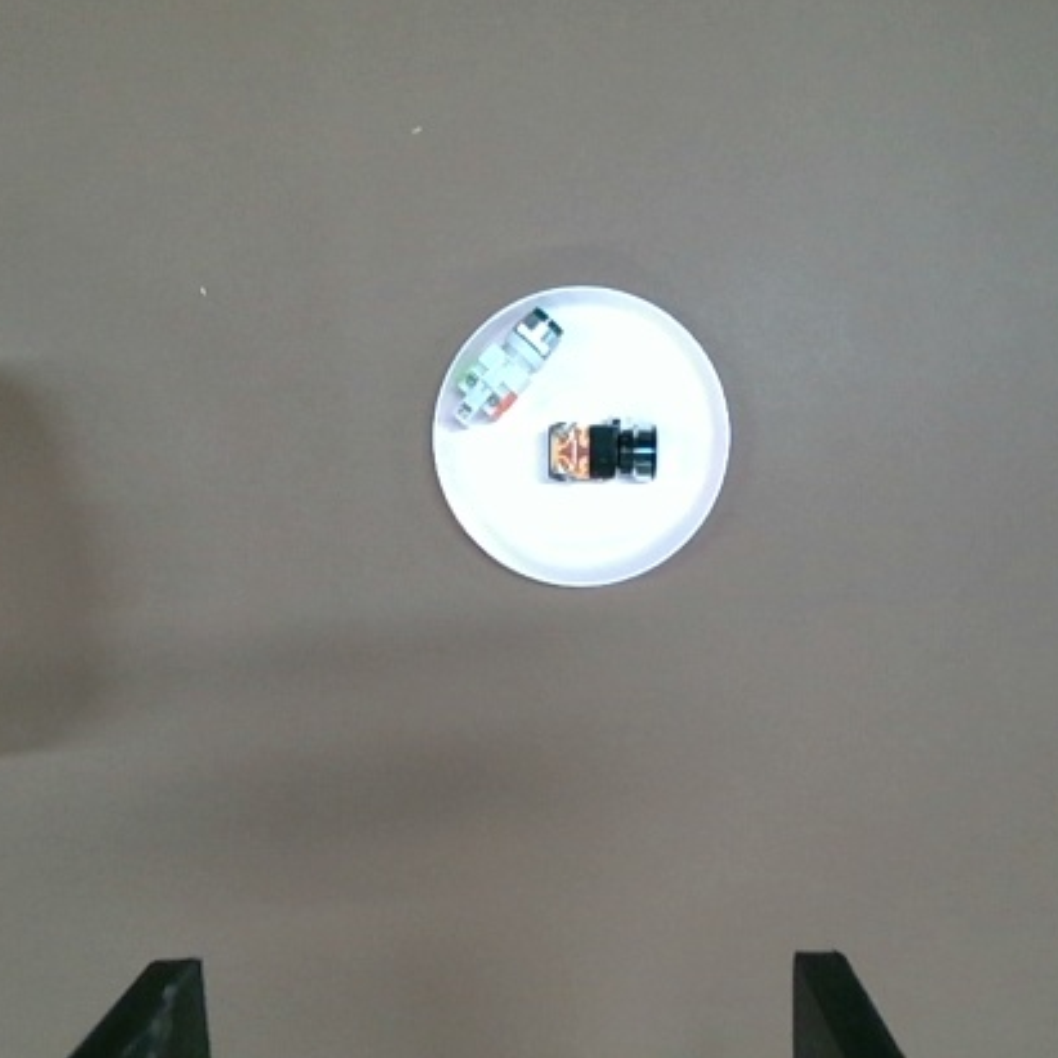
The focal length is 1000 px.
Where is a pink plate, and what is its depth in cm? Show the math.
Position in the image: (583, 544)
Opposite edges: (581, 287), (581, 588)
Size in the image = 588 - 287 = 301 px
True size ~ 18.7 cm
Depth = focal length * true size / size in the image = 1000 * 18.7 / 301 = 62.1 cm
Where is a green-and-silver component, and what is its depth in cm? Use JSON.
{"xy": [505, 369], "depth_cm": 59.8}
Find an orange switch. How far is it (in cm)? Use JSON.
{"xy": [601, 454], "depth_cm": 61.7}
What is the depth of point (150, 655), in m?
0.66
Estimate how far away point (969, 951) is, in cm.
68.2
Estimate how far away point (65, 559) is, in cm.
65.3
